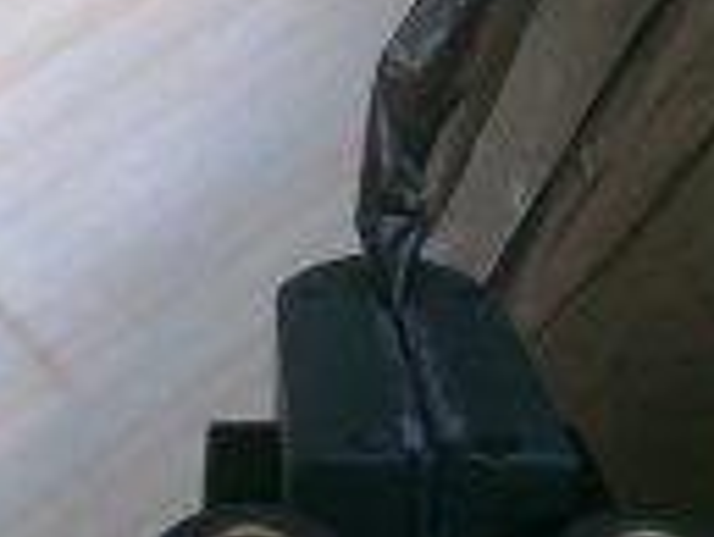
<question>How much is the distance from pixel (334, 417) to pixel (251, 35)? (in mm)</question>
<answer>148</answer>
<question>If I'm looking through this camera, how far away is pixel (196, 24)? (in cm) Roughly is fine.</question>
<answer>22</answer>
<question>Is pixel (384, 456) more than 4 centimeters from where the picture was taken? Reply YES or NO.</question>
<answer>YES</answer>
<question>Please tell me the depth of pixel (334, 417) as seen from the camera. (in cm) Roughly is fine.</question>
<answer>9</answer>
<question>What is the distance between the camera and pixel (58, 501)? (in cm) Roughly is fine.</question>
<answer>17</answer>
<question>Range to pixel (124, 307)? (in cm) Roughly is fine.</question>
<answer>19</answer>
